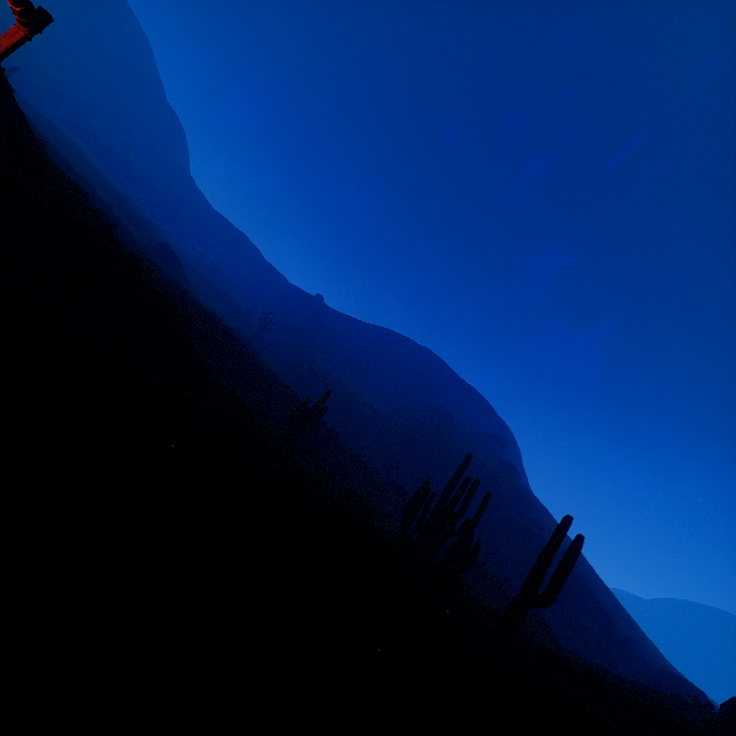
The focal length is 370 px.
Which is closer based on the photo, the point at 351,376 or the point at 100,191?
the point at 100,191

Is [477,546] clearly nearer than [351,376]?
Yes

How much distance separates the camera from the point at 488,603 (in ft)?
65.3

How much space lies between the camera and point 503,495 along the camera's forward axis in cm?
5441

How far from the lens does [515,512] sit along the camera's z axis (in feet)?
172

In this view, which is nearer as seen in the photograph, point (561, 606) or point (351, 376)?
point (561, 606)

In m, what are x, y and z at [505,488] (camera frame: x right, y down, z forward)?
(21.10, 18.45, 56.50)

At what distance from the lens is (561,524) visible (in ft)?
30.9

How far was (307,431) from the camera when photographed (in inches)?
877

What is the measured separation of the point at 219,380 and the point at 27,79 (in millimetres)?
92562

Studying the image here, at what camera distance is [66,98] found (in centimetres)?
7819

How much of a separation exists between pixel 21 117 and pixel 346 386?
52981 mm

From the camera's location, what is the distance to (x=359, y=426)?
54000 millimetres

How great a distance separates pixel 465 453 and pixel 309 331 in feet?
133

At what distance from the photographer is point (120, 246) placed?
15.1 meters

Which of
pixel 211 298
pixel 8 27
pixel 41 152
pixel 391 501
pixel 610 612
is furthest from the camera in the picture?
pixel 8 27

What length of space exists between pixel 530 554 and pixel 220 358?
4060cm

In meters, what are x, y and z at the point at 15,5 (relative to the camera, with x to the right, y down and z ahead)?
(-7.46, -7.68, 7.79)

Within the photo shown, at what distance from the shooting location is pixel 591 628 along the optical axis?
37.2 metres

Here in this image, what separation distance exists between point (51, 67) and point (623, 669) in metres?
139

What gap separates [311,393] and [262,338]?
61.7ft

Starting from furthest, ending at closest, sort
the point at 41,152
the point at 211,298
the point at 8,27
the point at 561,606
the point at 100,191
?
1. the point at 8,27
2. the point at 211,298
3. the point at 100,191
4. the point at 561,606
5. the point at 41,152

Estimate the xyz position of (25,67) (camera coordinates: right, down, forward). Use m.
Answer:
(-65.31, -57.41, 70.25)
